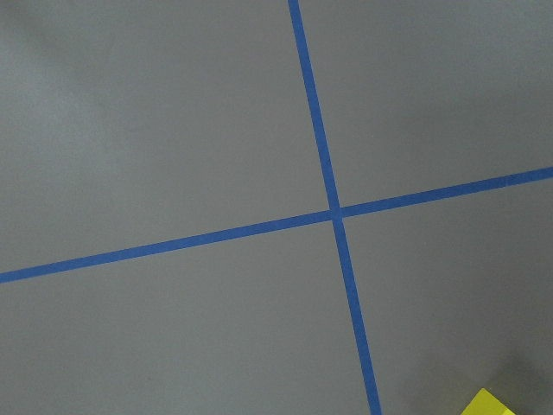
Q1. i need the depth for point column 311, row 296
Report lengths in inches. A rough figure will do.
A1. 15 in

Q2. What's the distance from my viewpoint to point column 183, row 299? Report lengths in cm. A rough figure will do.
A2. 40 cm

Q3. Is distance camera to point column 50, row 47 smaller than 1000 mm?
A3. yes

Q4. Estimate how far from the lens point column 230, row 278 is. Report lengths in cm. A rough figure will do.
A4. 39 cm

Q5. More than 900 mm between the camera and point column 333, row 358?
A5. no

